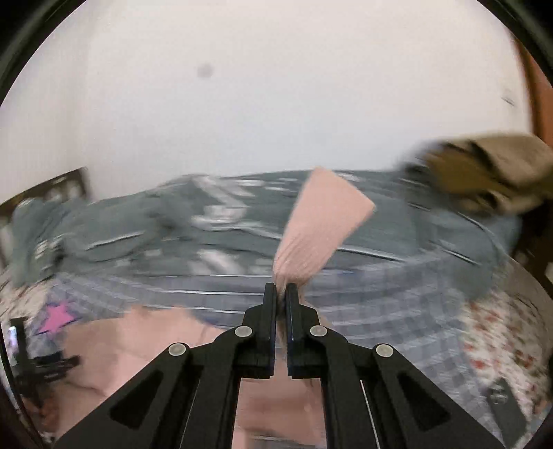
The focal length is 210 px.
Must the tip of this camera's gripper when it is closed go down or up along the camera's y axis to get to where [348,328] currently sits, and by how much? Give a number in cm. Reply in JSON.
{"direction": "down", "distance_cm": 12.1}

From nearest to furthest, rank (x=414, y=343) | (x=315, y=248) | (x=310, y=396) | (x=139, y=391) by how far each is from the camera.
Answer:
(x=139, y=391), (x=315, y=248), (x=310, y=396), (x=414, y=343)

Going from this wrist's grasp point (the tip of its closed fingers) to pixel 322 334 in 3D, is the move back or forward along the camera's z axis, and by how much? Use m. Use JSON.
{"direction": "back", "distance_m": 0.053}

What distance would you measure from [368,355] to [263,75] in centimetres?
79.6

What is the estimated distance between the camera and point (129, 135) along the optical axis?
704mm

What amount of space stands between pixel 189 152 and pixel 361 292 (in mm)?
760

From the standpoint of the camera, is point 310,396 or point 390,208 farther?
point 390,208

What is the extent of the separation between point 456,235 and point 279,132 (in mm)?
611

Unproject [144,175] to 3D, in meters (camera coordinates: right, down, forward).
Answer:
(-0.615, -0.271, 0.793)

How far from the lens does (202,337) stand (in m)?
0.306

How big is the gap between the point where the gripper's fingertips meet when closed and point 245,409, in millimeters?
197

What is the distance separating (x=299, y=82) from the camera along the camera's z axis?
0.588 metres

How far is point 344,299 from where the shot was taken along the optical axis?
35.9cm

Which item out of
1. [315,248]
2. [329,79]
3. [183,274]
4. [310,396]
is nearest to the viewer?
[315,248]

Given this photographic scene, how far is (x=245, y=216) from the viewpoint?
462 mm

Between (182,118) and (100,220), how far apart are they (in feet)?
1.570

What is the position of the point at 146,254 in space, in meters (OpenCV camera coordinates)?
(-0.320, 0.046, 0.433)

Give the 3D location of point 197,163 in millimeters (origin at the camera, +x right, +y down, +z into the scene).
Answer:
(-322, -281, 752)

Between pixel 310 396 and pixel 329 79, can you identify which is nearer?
pixel 310 396

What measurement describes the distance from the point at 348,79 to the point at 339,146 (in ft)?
0.852

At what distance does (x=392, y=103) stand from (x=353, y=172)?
0.321 m

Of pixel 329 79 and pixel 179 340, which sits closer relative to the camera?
pixel 179 340

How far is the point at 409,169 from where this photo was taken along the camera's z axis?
0.392m

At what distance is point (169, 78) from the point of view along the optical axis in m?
0.584

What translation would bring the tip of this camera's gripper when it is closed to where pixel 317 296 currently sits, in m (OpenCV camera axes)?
(0.064, 0.072, 0.235)

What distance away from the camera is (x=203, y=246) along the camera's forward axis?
1.420 ft

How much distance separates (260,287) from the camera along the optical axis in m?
0.382
